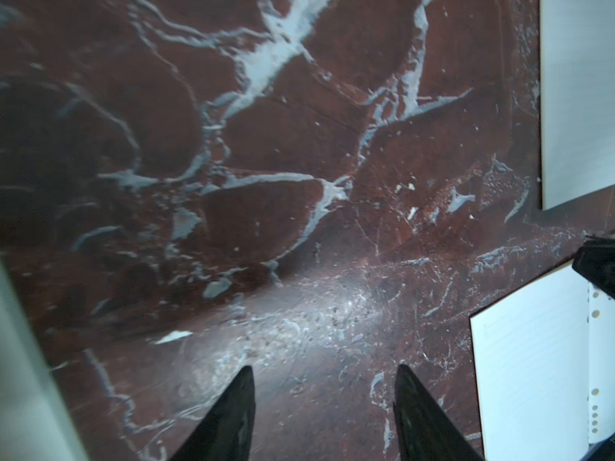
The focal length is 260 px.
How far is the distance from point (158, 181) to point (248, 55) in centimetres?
6.6

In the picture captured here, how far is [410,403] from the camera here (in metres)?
0.075

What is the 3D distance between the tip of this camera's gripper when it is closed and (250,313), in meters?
0.052

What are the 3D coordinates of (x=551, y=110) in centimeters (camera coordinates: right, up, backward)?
(18.5, 8.5, -18.3)

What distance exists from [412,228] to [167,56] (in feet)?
0.484

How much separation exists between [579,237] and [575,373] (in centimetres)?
13.0

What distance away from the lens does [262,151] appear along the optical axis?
12.5cm

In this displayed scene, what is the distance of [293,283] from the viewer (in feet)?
0.454

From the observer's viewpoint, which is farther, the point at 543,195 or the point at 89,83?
the point at 543,195

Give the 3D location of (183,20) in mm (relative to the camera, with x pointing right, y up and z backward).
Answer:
(-50, 81, -109)

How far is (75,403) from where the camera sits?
11.5cm

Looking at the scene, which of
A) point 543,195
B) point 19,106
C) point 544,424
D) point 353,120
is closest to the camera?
point 19,106

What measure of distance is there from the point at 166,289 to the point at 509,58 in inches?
9.63

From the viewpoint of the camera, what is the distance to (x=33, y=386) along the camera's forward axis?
110 millimetres

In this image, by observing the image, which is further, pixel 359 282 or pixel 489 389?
pixel 489 389

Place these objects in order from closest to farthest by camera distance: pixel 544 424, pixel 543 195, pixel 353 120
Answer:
pixel 353 120
pixel 543 195
pixel 544 424

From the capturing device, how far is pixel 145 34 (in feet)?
0.348

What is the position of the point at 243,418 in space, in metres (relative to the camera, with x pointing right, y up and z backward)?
(-0.020, -0.055, -0.082)

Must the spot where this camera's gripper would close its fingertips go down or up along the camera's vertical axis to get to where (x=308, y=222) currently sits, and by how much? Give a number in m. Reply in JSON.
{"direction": "up", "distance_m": 0.054}

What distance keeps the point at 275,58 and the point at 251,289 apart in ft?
0.343

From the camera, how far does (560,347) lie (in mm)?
226

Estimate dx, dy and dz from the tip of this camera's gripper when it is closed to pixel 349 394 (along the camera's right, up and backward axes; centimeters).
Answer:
(2.0, -4.5, -6.3)

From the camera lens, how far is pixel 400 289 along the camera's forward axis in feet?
0.527

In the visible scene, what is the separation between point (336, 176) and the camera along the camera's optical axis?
138 millimetres

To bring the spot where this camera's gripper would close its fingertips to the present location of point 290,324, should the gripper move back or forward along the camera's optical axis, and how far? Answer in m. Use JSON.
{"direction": "forward", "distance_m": 0.046}

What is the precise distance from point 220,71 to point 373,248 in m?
0.114
